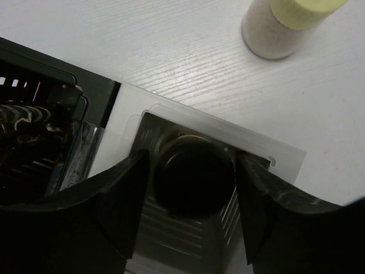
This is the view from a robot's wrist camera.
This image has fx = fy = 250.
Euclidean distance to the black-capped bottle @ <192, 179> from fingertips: 29 mm
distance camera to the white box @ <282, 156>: 135 mm
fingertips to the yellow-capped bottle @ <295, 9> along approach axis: 79 mm
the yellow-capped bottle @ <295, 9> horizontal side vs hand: Right
